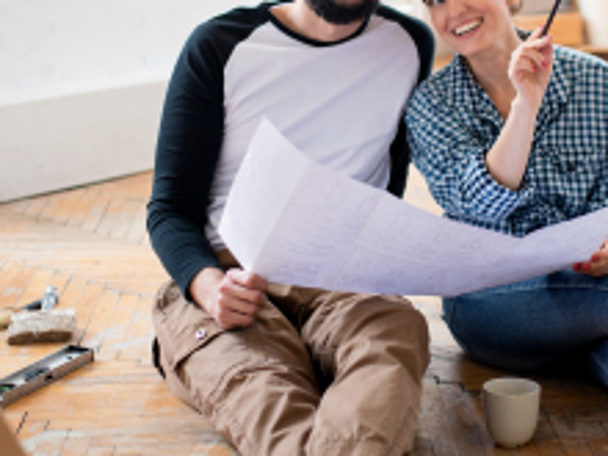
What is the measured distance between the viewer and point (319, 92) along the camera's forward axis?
7.98ft

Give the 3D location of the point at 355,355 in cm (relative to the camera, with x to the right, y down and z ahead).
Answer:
(8, 19, 208)

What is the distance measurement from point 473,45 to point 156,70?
2.56 m

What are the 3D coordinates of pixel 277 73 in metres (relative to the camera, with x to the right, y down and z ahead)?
(-0.05, -0.28, 2.41)

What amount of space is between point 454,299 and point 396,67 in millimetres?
438

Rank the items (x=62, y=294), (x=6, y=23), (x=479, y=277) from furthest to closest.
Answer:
(x=6, y=23) > (x=62, y=294) > (x=479, y=277)

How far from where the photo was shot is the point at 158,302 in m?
2.43

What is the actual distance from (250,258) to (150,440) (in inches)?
18.5

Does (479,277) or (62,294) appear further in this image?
(62,294)

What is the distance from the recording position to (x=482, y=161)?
228 cm

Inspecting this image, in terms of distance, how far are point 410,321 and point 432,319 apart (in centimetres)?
89

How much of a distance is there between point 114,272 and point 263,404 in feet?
4.72

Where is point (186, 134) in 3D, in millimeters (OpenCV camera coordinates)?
(-203, -165, 2387)

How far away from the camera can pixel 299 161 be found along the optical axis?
1.89 meters

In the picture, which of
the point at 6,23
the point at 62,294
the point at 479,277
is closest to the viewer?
the point at 479,277

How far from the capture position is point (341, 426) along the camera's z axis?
187 cm

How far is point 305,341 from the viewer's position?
231cm

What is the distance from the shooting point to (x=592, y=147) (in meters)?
2.34

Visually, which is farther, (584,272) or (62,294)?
(62,294)

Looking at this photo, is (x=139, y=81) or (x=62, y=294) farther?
(x=139, y=81)

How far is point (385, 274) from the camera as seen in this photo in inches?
82.2

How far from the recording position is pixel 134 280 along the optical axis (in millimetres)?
3326

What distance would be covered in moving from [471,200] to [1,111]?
2165 mm
